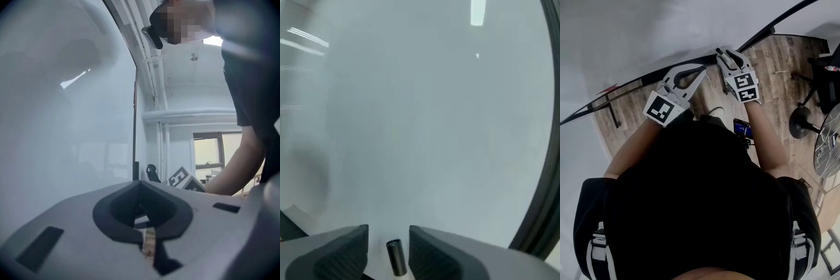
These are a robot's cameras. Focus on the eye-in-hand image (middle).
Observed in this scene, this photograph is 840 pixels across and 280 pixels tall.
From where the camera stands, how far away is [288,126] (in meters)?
0.182

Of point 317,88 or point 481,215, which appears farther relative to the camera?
point 317,88

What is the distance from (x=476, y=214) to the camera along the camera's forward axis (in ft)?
0.411

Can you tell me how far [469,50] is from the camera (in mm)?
117

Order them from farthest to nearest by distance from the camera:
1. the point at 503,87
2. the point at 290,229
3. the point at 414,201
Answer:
the point at 290,229
the point at 414,201
the point at 503,87

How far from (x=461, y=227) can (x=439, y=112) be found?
11.7 cm

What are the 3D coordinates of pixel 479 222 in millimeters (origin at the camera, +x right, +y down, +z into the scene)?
(63, 80, 125)

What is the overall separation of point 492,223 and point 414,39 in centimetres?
19.5

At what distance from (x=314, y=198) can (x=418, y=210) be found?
7.10 inches

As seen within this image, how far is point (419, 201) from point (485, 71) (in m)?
0.138

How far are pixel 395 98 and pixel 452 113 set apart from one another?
0.184 ft

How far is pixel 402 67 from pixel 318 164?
6.89 inches

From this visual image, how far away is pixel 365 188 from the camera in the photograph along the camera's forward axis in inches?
6.02

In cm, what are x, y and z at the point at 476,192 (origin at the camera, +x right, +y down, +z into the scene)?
(5.4, 4.7, 12.4)

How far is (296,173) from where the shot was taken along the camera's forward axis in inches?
7.11

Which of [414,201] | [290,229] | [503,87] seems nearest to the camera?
[503,87]

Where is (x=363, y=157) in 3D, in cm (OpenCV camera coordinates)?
(-6.6, 2.0, 15.3)

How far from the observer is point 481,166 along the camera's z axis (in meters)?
0.121

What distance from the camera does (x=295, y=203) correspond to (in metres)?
0.189

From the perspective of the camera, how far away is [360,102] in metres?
0.147

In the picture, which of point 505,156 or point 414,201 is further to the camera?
point 414,201

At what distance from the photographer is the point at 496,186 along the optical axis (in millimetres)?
118

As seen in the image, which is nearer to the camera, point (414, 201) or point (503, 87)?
point (503, 87)
